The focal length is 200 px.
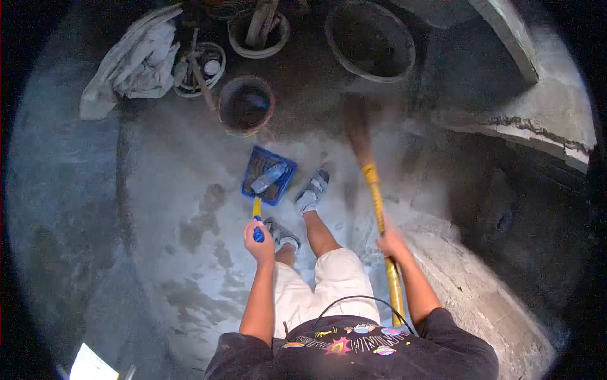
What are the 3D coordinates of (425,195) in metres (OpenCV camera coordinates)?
(0.871, 0.013, 1.204)

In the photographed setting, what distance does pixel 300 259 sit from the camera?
1.357m

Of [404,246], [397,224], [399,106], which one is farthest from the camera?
[397,224]

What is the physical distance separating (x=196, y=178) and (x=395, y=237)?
3.582 feet

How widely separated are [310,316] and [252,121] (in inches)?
33.28

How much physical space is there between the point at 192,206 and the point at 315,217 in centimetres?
79.2

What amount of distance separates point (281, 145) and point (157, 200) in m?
0.909

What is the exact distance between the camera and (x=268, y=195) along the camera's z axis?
1.115 meters

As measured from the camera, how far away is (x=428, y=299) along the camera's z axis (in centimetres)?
38.6

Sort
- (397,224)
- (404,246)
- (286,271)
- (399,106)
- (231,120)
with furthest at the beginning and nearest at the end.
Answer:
1. (397,224)
2. (399,106)
3. (231,120)
4. (286,271)
5. (404,246)

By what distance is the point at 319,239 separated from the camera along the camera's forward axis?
867mm

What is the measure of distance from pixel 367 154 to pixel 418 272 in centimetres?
83.4

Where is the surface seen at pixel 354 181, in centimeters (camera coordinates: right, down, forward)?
(31.5, -7.7, 117.0)

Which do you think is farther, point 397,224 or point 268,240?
point 397,224

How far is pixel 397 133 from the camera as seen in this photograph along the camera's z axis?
1.052m

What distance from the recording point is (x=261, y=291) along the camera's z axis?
47.4cm

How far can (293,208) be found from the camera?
118.3cm

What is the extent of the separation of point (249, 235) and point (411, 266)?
18.22 inches

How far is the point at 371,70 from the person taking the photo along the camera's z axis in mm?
926

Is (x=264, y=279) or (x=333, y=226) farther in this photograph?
(x=333, y=226)

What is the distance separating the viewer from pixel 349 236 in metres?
1.298

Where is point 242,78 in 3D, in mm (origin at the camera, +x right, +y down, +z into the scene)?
(-292, -546, 781)

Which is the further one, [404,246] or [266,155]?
[266,155]
